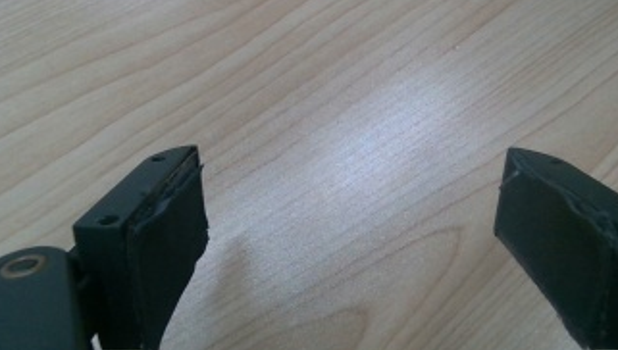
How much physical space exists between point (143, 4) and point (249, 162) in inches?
3.29

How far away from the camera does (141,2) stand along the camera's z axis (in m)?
0.169

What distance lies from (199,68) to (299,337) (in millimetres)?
101

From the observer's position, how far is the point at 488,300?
122 millimetres

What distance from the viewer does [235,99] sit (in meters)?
0.151

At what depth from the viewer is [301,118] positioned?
0.148m

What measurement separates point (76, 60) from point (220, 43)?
0.174 feet

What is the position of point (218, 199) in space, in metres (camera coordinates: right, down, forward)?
(-0.029, 0.008, 0.135)

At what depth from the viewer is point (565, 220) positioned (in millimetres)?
77

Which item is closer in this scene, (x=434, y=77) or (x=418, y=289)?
(x=418, y=289)

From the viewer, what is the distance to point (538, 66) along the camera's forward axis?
6.17 inches

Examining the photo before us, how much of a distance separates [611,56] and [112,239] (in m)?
0.184

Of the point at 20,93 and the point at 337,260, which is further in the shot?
the point at 20,93

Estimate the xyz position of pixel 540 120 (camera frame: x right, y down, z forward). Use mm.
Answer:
(83, -20, 147)

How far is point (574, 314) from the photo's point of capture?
76 mm

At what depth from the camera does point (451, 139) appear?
0.472 feet

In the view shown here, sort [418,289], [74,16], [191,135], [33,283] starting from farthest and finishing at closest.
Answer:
1. [74,16]
2. [191,135]
3. [418,289]
4. [33,283]

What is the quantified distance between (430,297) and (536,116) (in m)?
0.078

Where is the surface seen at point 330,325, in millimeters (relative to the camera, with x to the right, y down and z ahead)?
(6, 43, 119)

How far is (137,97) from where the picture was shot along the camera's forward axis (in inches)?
5.95

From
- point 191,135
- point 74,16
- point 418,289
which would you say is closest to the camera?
point 418,289

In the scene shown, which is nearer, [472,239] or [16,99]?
[472,239]

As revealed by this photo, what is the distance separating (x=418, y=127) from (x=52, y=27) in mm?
144
